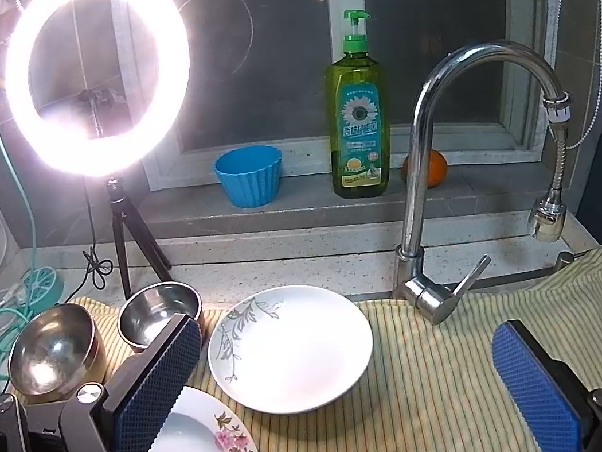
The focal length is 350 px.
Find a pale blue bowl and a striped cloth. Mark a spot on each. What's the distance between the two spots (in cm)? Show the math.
Pale blue bowl: pixel (241, 181), depth ≈ 51.1 cm
Striped cloth: pixel (429, 409), depth ≈ 31.1 cm
Offset in the image plane ≈ 34.4 cm
Depth offset = 51.1 − 31.1 = 20.0 cm
Distance = √(offset in the image plane² + depth offset²) = √(34.4² + 20.0²) = 39.8 cm
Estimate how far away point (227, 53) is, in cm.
52.5
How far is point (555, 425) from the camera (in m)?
0.064
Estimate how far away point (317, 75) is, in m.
0.568
